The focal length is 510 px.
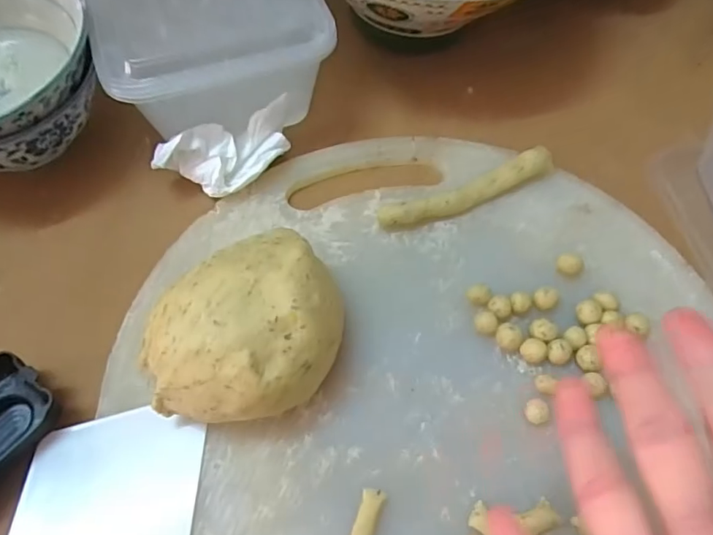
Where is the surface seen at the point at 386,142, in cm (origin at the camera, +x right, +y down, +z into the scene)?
(2.1, -9.0, 36.8)

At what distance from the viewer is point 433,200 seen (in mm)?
325

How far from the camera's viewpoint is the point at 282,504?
0.249 meters

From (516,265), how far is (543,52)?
22.1 cm

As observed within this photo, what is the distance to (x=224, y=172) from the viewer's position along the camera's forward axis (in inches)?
13.32

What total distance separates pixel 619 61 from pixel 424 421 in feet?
1.149

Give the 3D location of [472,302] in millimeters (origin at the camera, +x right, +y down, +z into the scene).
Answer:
(67, 21, 298)

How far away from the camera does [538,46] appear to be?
43.6 cm

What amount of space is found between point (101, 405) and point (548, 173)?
309 mm

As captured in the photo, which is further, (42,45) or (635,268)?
(42,45)

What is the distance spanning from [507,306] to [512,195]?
90mm

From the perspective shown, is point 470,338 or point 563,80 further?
point 563,80

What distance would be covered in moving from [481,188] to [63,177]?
289mm

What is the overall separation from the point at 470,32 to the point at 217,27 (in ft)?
0.751

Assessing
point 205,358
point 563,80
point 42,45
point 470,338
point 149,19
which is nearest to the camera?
point 205,358

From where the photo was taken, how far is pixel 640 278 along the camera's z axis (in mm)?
314

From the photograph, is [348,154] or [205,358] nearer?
[205,358]

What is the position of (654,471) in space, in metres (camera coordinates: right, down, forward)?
(0.086, 0.059, 0.147)

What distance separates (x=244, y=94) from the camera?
1.110ft

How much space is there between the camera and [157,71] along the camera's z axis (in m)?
0.309

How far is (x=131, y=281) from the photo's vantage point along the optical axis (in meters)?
0.332

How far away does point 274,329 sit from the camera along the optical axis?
23.1 centimetres

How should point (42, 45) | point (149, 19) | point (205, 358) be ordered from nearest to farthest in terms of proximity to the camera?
point (205, 358) → point (149, 19) → point (42, 45)
